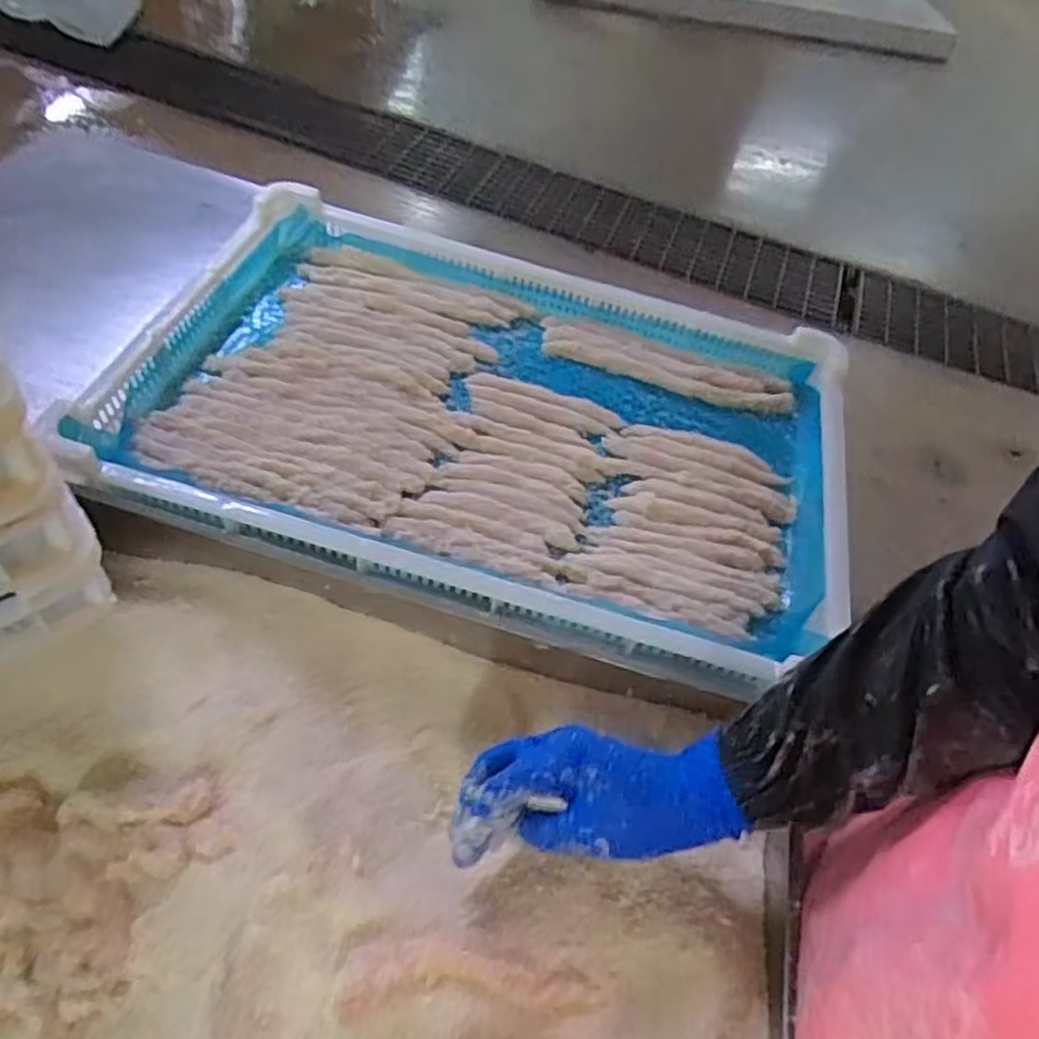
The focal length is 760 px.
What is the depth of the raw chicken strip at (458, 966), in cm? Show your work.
Endpoints: (337, 995), (598, 988)
Physical size ≈ 14.3 cm
Apparent size = √((598 - 337)² + (995 - 988)²) = 261 px
Depth = focal length × physical size / apparent size = 760 × 14.3 / 261 = 41.6 cm
